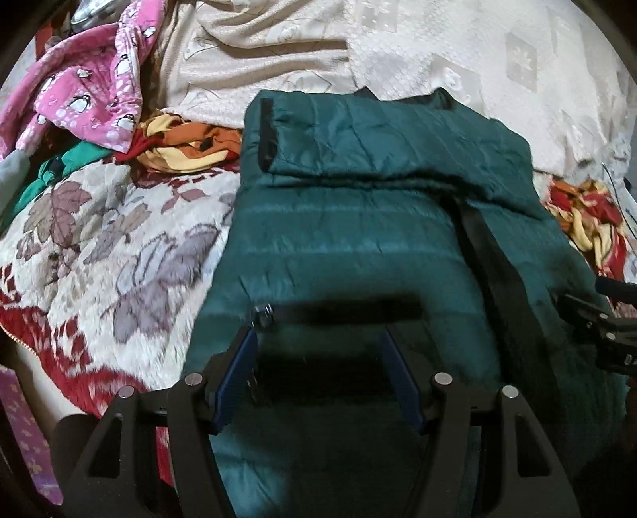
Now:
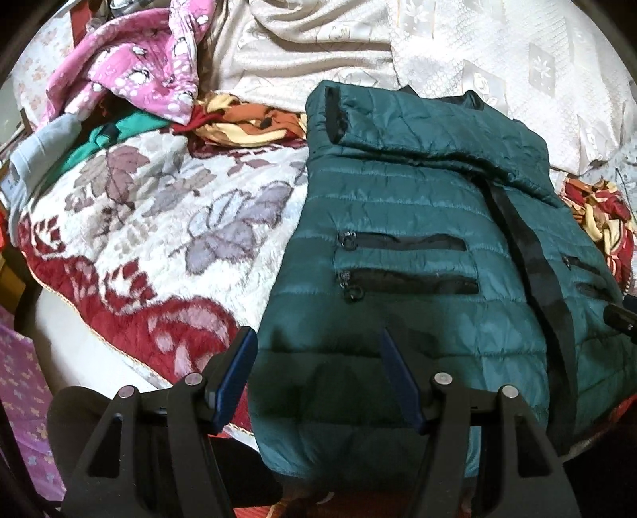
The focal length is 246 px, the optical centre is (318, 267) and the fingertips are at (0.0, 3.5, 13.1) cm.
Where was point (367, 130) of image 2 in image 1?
[303, 151]
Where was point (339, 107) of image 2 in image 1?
[270, 125]
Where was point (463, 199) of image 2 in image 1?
[424, 236]
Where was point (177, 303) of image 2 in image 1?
[108, 373]
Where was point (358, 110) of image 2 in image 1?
[294, 126]
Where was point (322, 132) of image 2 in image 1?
[254, 157]
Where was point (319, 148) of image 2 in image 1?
[249, 178]
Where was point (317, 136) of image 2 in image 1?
[249, 162]
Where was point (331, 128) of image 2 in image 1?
[261, 152]
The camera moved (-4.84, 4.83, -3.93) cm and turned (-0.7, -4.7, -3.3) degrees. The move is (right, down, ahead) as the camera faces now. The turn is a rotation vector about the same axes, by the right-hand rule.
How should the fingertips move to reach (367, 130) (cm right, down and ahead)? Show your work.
Same point in image 1: (303, 151)
Lens distortion: too large to triangulate
Depth ≈ 25.1 cm
Right of the camera ≈ 5.7 cm
Down from the camera ≈ -16.0 cm
From the fingertips = (right, down, depth) - fingertips = (5.7, -16.0, 25.1) - (0.0, 3.5, 13.1) = (5.7, -19.5, 12.0) cm
Would the fingertips close on that exact spot? no
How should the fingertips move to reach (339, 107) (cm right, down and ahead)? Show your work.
Same point in image 1: (270, 125)
Lens distortion: too large to triangulate
Depth ≈ 25.6 cm
Right of the camera ≈ 2.6 cm
Down from the camera ≈ -19.7 cm
From the fingertips = (right, down, depth) - fingertips = (2.6, -19.7, 25.6) - (0.0, 3.5, 13.1) = (2.6, -23.2, 12.5) cm
Would the fingertips close on that exact spot? no
